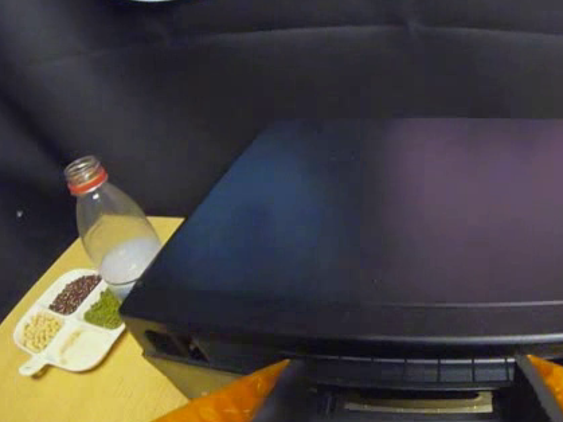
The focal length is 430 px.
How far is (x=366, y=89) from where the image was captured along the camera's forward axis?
534 millimetres

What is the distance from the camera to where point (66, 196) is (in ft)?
2.50

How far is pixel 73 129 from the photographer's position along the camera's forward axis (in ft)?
2.20

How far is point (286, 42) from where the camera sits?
1.706 feet

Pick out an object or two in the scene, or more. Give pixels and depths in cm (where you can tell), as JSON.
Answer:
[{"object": "white divided dish", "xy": [70, 320], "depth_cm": 48.6}, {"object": "black toaster oven", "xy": [457, 226], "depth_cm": 20.1}, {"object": "clear plastic bottle", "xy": [114, 233]}]

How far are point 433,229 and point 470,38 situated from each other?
39.7 centimetres

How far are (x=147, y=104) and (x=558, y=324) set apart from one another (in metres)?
0.62

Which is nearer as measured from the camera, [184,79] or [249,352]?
[249,352]

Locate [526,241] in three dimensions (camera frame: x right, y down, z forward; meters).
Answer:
(0.113, 0.018, 0.180)

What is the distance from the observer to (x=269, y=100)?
572 mm

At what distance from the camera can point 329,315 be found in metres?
0.17

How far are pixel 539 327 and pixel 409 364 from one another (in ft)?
0.17

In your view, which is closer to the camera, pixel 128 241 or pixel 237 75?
pixel 128 241

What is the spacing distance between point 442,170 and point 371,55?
0.32 m

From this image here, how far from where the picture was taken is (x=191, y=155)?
650 millimetres

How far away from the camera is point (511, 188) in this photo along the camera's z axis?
220 mm

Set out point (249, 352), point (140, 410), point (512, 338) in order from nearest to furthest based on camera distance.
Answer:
point (512, 338)
point (249, 352)
point (140, 410)

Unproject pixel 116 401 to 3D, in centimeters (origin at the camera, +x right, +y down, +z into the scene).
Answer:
(-18.7, 21.9, 37.8)
